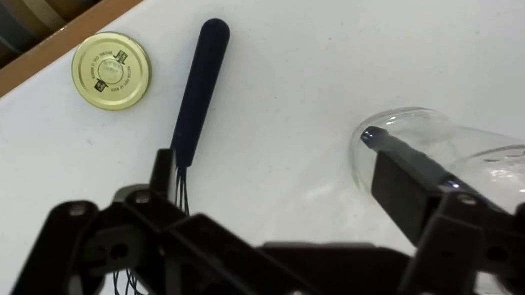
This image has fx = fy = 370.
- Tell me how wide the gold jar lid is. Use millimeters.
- 66 mm.
